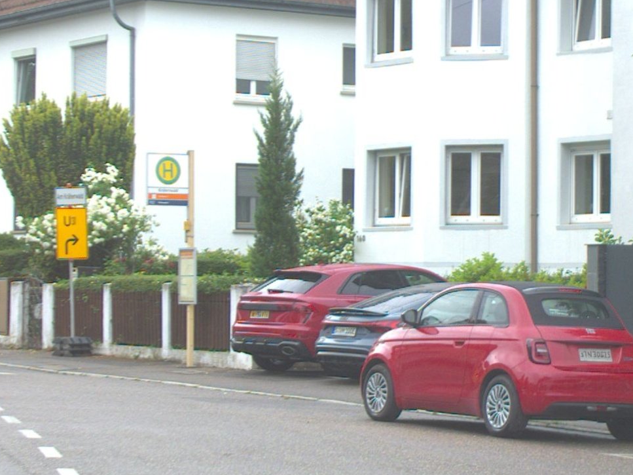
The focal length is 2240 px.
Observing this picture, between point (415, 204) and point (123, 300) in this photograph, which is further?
point (415, 204)

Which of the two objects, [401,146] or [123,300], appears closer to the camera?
[123,300]

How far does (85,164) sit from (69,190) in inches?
22.8

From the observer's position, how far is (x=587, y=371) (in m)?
21.4

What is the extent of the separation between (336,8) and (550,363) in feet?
103

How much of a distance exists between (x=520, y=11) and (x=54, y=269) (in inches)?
440

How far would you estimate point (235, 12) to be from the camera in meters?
50.5

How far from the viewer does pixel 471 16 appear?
136ft

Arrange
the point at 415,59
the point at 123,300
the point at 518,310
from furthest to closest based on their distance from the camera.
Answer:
1. the point at 415,59
2. the point at 123,300
3. the point at 518,310

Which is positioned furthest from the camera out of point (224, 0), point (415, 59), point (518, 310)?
point (224, 0)

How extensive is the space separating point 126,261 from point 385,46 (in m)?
6.73

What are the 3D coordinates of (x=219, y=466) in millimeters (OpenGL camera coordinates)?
(-651, -1532, -15060)

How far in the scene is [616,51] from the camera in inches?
1559

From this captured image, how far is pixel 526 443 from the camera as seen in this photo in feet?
61.6

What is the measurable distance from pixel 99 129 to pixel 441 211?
6.76 m

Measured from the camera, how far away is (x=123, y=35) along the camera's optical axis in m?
51.2

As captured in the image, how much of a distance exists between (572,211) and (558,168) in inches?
34.2

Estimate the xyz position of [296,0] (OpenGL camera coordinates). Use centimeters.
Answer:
(-47, 538, -5144)

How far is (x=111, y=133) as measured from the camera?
139 feet

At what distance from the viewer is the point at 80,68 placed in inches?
2076

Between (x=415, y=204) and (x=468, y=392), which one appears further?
(x=415, y=204)

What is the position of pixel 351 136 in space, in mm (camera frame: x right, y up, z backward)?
(817, 2333, -52250)

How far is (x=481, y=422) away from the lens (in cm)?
2179
